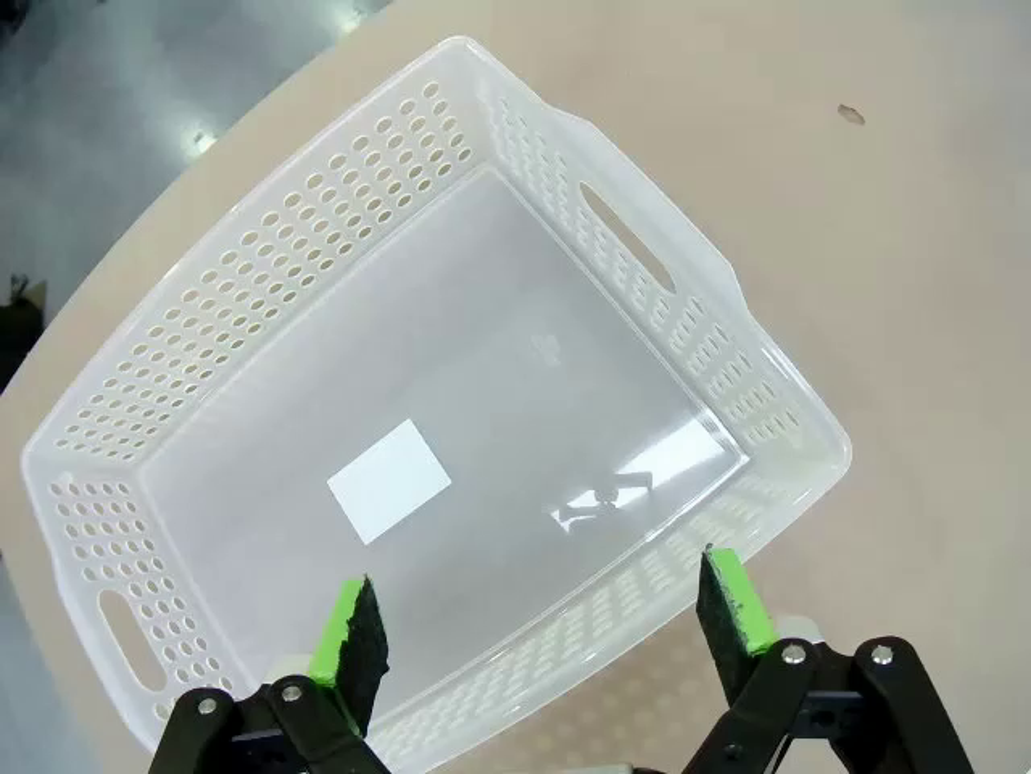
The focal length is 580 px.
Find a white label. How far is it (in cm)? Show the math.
Location: (389, 481)
Edge pixels: (366, 452), (410, 512)
Apparent size = sqrt((410 - 366)**2 + (512 - 452)**2) = 74 px
Physical size ~ 3.3 cm
Distance = focal length * physical size / apparent size = 580 * 3.3 / 74 = 25.9 cm
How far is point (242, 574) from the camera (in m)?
0.259
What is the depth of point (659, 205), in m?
0.179
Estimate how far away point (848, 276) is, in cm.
23.2
